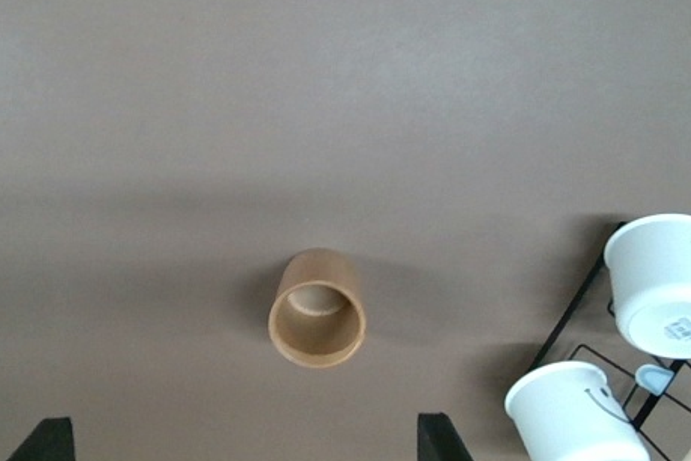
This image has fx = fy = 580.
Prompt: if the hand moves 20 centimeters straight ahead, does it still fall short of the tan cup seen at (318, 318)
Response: yes

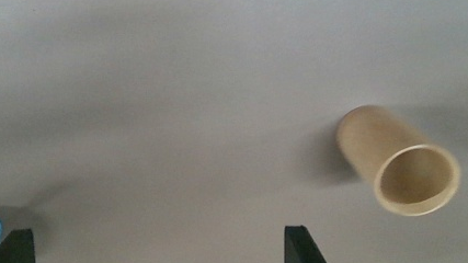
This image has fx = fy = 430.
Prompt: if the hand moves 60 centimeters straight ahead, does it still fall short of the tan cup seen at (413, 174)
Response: no

